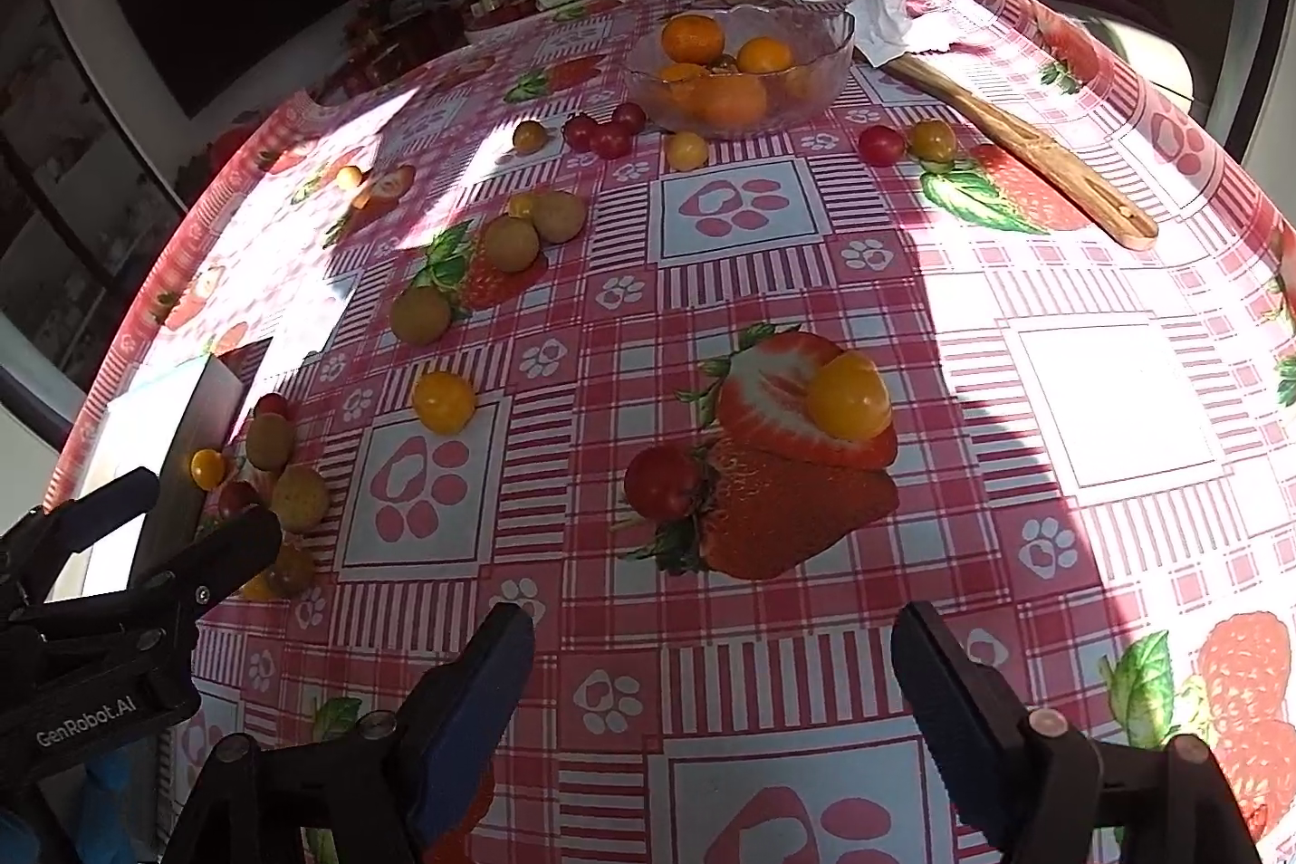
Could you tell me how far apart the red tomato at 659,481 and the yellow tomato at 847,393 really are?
56 mm.

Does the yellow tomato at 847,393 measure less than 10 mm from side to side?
No.

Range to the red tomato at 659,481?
148 mm.

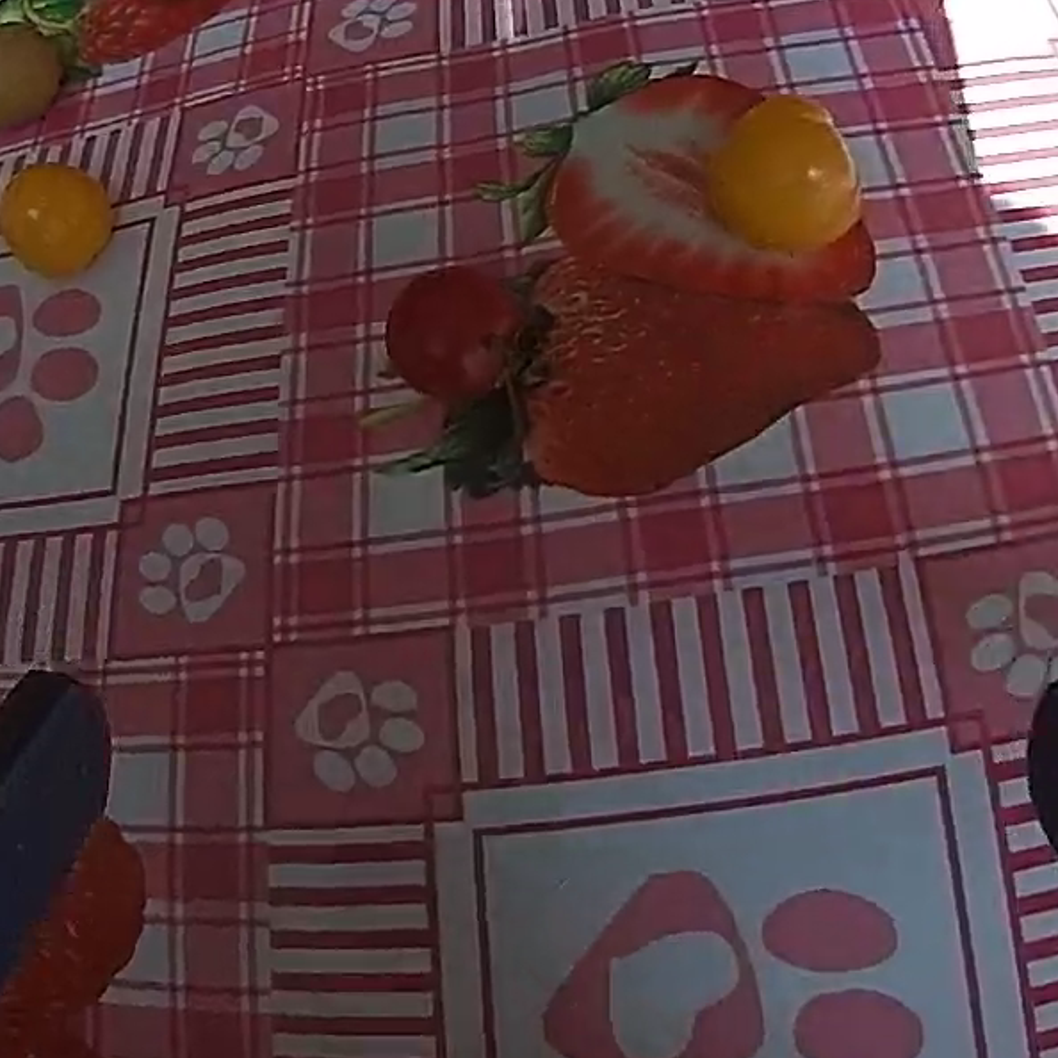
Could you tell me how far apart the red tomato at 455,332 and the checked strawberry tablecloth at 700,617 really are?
55 mm.

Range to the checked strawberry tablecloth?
150 mm.

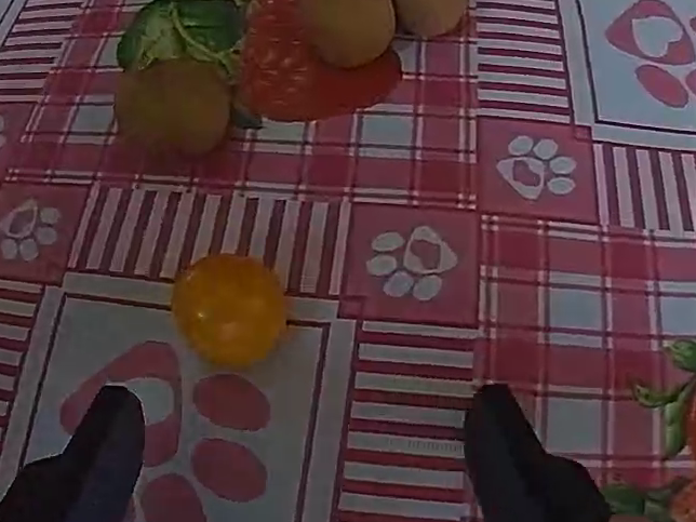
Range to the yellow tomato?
127 mm.

